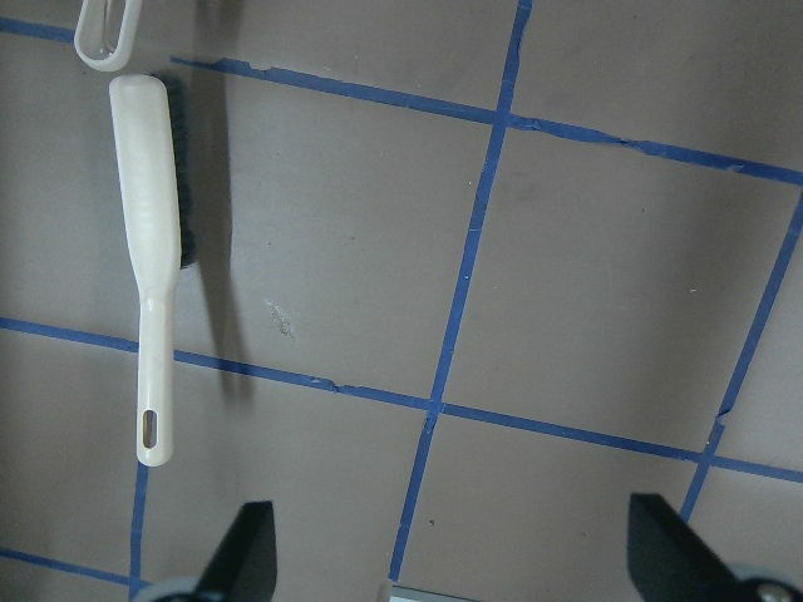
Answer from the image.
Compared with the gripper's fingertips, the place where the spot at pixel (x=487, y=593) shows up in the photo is lower.
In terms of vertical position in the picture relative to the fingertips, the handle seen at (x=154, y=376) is further up.
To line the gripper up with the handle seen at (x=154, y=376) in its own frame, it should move 0.198 m to the left and 0.029 m down.
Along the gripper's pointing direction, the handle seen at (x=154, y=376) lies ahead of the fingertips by 0.270 m.
